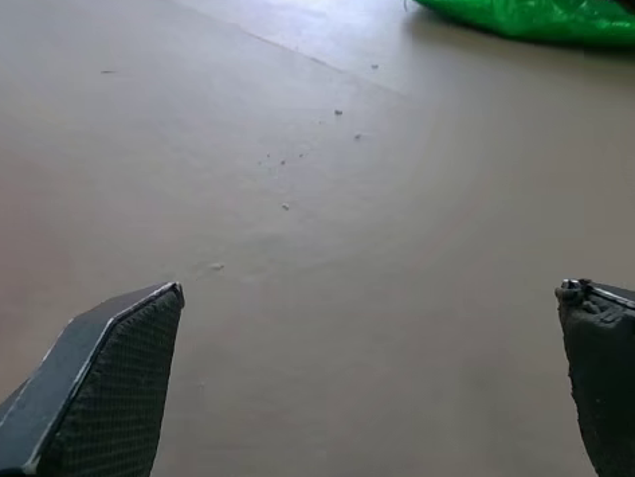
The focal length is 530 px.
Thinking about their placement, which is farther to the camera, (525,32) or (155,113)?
(525,32)

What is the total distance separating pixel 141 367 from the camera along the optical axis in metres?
0.079

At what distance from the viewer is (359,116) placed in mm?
244

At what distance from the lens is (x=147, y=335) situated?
0.083 meters

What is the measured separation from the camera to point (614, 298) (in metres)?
0.084

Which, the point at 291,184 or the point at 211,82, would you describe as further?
the point at 211,82

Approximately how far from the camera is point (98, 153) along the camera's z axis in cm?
20.6

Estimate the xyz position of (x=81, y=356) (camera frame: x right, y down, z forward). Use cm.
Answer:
(-3.0, 1.5, 6.7)

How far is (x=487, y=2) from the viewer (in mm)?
336

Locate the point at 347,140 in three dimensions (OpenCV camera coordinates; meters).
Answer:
(0.014, -0.041, 0.229)

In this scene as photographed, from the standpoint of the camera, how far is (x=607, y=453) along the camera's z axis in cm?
7.9

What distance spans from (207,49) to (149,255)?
15.7cm

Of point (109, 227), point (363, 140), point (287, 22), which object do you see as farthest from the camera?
point (287, 22)

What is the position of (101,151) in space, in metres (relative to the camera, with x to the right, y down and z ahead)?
(-0.083, -0.034, 0.207)

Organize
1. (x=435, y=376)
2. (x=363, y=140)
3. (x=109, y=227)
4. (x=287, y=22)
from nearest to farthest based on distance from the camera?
(x=435, y=376) → (x=109, y=227) → (x=363, y=140) → (x=287, y=22)

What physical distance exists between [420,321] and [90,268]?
10.1 cm

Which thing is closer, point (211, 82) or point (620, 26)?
point (211, 82)

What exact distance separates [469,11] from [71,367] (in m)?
0.342

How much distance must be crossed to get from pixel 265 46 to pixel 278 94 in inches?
2.13

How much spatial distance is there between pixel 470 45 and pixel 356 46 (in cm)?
7.3

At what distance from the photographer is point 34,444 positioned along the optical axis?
56 millimetres

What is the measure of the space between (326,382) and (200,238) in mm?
67

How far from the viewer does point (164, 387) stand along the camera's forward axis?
0.089 meters
